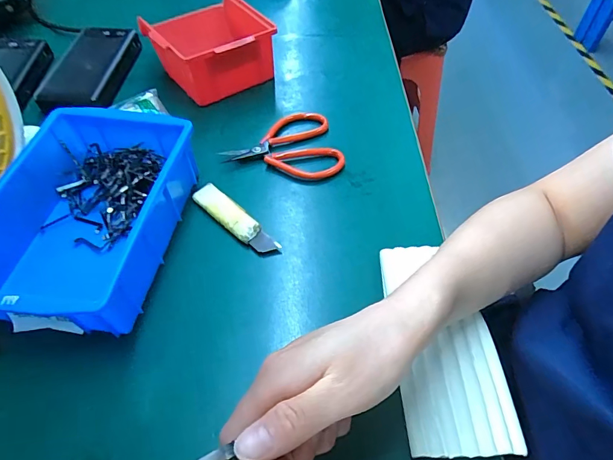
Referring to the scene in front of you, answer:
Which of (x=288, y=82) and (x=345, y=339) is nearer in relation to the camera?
(x=345, y=339)

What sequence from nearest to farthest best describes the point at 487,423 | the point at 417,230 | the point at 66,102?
the point at 487,423, the point at 417,230, the point at 66,102

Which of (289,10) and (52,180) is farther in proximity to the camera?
(289,10)

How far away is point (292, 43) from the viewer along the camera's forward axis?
601 millimetres

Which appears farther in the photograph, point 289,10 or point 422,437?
point 289,10

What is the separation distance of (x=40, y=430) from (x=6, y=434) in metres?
0.022

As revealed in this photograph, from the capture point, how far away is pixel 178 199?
0.411 metres

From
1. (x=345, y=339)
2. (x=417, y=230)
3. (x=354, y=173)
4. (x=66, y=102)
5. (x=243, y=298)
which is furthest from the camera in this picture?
(x=66, y=102)

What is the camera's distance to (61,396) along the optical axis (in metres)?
0.309

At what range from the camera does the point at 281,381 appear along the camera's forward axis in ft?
0.692

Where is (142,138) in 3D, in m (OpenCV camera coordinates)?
(-0.158, -0.089, 0.412)

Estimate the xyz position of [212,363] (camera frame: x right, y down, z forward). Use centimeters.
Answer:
(-7.1, 10.2, 32.1)

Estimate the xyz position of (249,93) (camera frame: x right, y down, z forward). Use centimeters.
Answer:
(-7.2, -17.5, 53.1)

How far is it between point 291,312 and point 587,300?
0.220m

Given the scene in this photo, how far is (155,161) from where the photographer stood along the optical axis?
423 mm

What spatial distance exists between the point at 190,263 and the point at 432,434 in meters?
0.243

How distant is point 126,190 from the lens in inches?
15.65

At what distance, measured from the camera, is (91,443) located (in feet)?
0.961

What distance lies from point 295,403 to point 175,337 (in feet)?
0.542

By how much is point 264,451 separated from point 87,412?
17.6cm

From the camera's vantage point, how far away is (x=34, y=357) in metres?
0.328

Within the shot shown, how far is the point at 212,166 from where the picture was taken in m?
0.447

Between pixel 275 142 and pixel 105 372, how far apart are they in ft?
0.897
